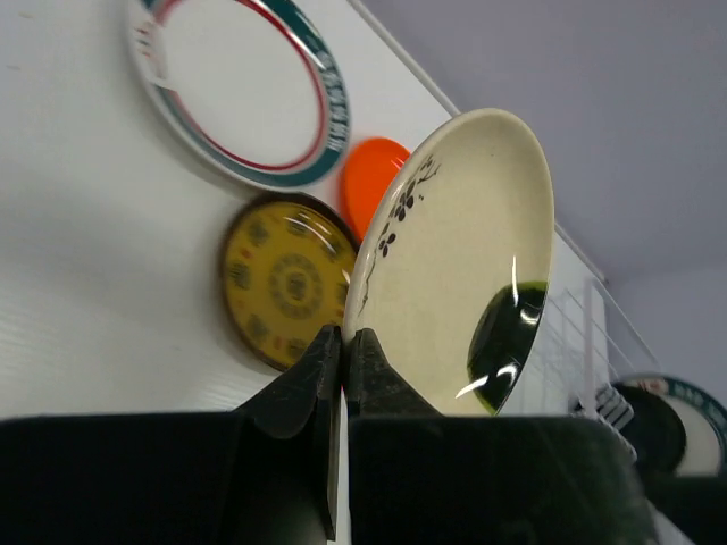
Input: Assess if the cream floral plate @ (454, 261) is at a larger distance from the camera than the surface at (458, 47). Return a boolean.
Output: False
Input: what's the real distance the cream floral plate @ (454, 261) to the surface at (591, 89)
Roughly is fine.
Output: 540 mm
Input: Depth reading at the surface at (439, 53)? Roughly is fine.
Output: 585 mm
